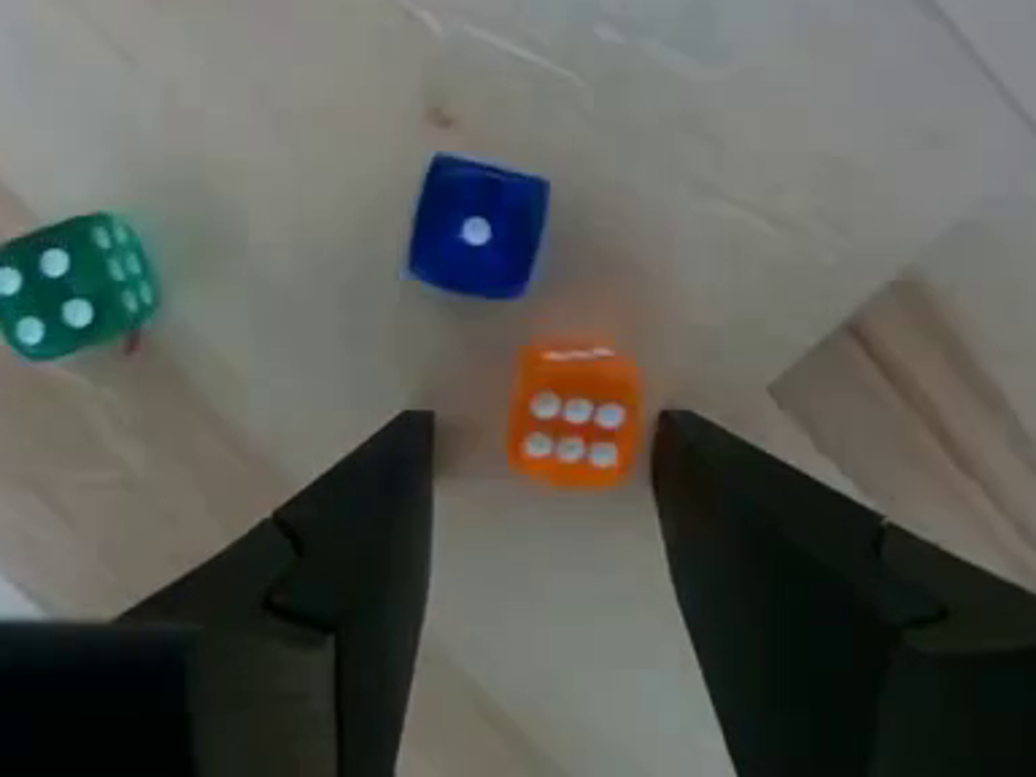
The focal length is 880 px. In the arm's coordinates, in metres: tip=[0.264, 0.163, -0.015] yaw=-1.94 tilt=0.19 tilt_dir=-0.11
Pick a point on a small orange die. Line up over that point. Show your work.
Small orange die: at (576, 411)
Where the gripper would land: (550, 442)
Offset right in the picture ~ 0.002 m
Offset up in the picture ~ 0.007 m
Picture right, in the arm's axes = (cos(yaw), sin(yaw)) = (cos(-1.94), sin(-1.94)) = (-0.361, -0.933)
Picture up, in the arm's axes = (-sin(yaw), cos(yaw)) = (0.933, -0.361)
Move = offset right * picture right + offset up * picture up = 0.002 * (-0.361, -0.933) + 0.007 * (0.933, -0.361) = (0.006, -0.004) m
New position = tip + move = (0.264, 0.163) + (0.006, -0.004) = (0.270, 0.159) m
Length of the move = sqrt(0.006**2 + (-0.004)**2) = 0.007 m
Lined up already (within 0.02 m)? 0.007 < 0.02, so yes
